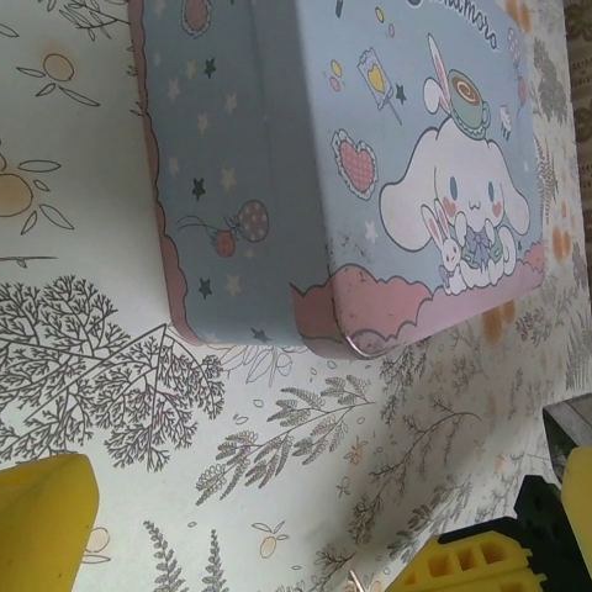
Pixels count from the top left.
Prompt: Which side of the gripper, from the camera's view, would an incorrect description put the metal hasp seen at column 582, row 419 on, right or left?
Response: left

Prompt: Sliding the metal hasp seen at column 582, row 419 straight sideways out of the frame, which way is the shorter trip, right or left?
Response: right

